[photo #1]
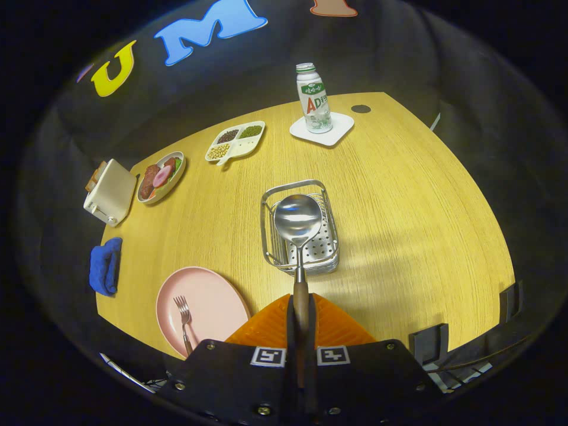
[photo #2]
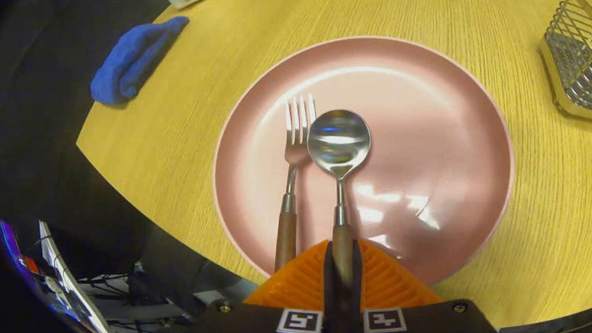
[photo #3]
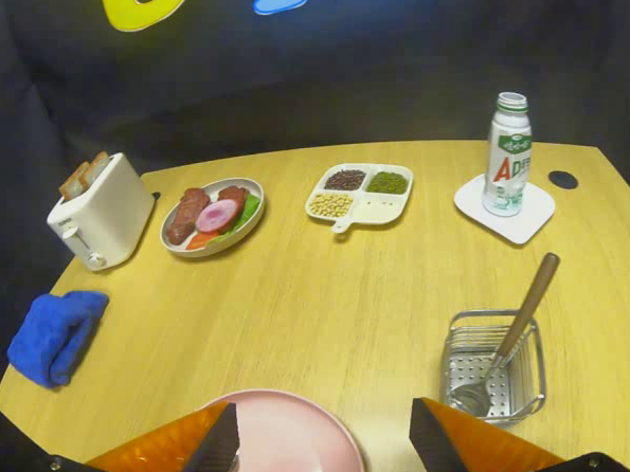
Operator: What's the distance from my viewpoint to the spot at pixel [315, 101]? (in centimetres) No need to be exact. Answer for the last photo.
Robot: 68 cm
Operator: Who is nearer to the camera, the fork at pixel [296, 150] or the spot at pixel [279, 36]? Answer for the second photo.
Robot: the fork at pixel [296, 150]
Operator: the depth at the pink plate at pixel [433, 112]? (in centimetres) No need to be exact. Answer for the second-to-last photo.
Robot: 15 cm
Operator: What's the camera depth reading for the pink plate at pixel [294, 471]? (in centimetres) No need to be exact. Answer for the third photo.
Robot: 25 cm
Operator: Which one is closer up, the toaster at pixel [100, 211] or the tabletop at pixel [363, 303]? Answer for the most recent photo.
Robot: the tabletop
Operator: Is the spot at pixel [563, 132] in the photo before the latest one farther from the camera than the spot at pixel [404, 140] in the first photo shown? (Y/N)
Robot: N
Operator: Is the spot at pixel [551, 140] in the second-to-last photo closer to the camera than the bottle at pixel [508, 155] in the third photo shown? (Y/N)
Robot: Y
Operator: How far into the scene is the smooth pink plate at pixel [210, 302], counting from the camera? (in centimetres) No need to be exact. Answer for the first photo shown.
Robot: 26 cm
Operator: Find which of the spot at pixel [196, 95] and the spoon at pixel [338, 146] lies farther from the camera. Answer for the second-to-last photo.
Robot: the spot at pixel [196, 95]
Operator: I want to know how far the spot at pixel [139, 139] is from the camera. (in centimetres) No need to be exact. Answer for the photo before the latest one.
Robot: 29 cm
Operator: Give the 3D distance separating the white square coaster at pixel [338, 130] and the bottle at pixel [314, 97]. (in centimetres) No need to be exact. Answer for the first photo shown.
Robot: 11 cm
